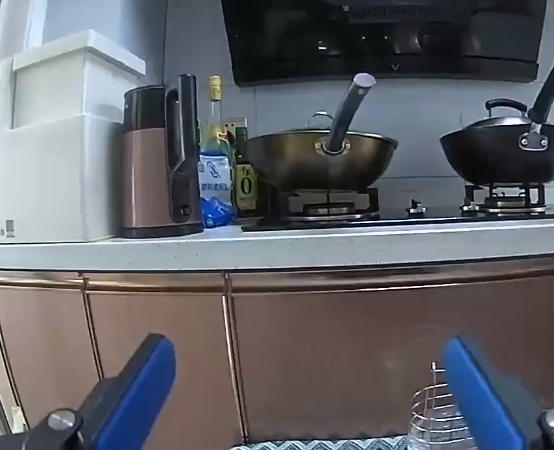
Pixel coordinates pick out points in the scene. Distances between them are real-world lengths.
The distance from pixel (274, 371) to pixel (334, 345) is 0.103 m.
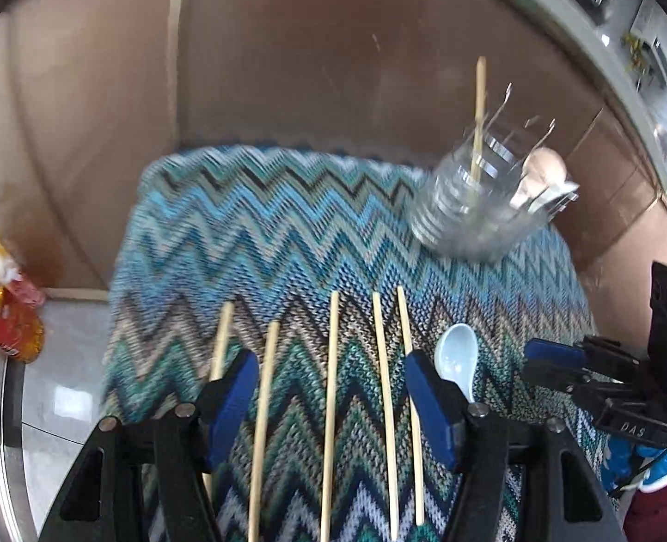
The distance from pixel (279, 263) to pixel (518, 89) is 0.355 m.
